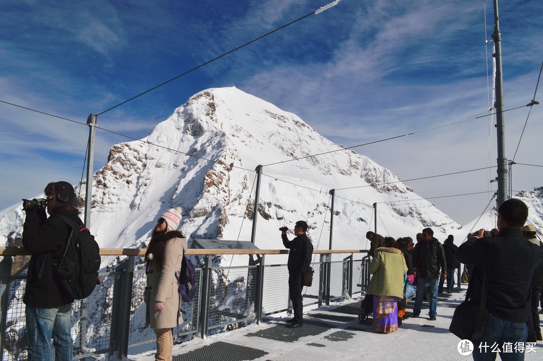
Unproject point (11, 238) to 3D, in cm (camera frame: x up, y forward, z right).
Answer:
(-1093, 7275, -4930)

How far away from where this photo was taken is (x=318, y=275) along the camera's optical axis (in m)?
7.96

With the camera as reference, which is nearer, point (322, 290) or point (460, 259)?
point (460, 259)

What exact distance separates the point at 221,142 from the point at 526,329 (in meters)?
76.3

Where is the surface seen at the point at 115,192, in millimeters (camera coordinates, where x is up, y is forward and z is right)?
(-2536, 78875, -32032)

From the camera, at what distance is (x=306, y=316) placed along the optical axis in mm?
7023

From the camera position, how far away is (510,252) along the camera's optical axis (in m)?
2.65

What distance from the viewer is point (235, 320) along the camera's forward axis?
582 centimetres

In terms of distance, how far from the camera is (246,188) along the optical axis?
74.1 meters

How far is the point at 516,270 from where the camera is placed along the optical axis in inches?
104

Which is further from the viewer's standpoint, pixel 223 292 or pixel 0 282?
pixel 223 292

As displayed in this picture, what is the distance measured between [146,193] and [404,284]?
74359 millimetres

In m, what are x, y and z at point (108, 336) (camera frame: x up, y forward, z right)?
(-1.71, 4.21, -1.79)

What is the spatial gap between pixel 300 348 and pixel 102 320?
2.44 m

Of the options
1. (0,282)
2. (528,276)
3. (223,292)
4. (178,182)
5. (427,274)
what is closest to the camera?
(528,276)

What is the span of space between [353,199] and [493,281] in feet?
259

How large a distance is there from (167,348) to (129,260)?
1.11 metres

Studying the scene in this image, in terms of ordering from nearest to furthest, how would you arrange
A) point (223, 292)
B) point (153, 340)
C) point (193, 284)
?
point (193, 284), point (153, 340), point (223, 292)

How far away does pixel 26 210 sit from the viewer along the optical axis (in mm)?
2879

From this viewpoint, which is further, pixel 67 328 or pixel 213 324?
pixel 213 324

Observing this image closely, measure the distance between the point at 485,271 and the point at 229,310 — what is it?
400 centimetres

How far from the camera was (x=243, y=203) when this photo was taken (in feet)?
226
